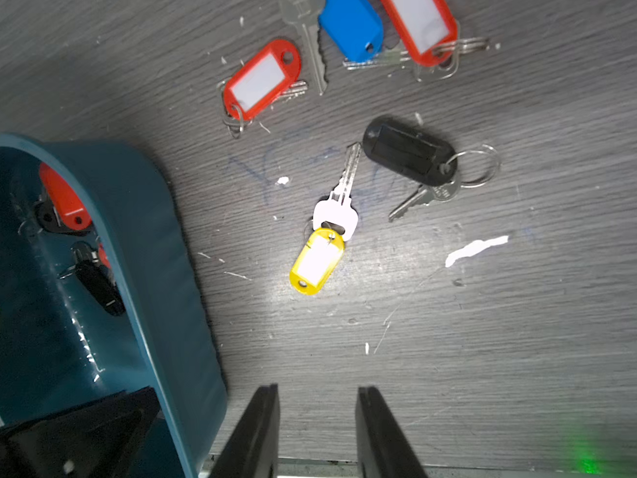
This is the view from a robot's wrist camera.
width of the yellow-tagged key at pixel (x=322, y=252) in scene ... 2 cm
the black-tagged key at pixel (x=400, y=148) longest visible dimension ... 5 cm
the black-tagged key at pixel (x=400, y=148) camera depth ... 17 cm
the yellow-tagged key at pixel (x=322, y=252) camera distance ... 20 cm
